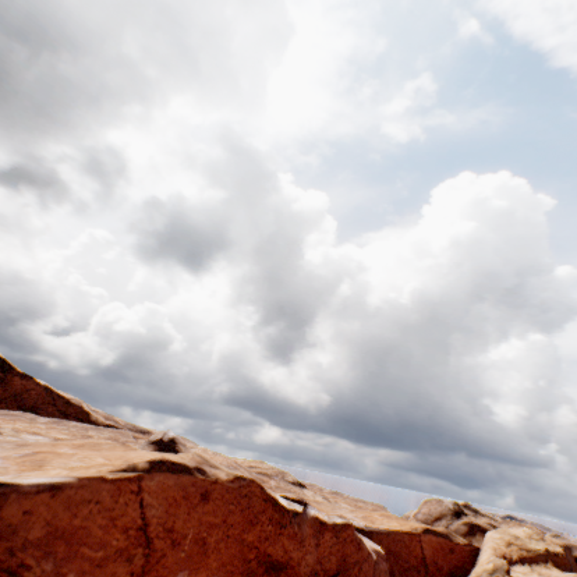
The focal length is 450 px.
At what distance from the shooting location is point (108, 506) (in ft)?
37.9

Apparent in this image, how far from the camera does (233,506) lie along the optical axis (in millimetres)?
14988

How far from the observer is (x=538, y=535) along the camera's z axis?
4129 cm

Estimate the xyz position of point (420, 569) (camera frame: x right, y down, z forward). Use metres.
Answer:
(10.14, 22.25, 35.50)

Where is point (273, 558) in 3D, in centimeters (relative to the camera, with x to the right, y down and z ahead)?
(-63, 1023, 1657)

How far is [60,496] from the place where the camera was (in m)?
10.6

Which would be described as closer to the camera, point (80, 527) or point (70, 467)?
point (80, 527)

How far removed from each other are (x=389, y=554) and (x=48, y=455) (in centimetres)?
3016

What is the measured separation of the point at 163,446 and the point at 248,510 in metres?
17.1

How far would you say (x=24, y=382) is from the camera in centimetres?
5091

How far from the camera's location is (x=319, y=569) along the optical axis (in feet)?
64.2

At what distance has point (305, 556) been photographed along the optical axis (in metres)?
18.3

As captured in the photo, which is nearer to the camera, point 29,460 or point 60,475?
point 60,475

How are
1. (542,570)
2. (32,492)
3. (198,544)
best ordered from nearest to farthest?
(32,492), (198,544), (542,570)

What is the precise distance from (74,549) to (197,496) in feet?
13.1

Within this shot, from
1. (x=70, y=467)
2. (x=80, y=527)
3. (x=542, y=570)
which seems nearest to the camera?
(x=80, y=527)

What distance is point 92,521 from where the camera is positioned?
1119 centimetres

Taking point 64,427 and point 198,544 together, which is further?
point 64,427

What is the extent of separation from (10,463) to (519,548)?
133 ft

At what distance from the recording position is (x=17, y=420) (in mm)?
35993

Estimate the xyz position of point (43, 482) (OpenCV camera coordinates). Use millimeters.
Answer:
(-6104, 4875, 10507)

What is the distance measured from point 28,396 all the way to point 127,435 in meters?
20.2

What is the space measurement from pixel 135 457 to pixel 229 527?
4.00 meters
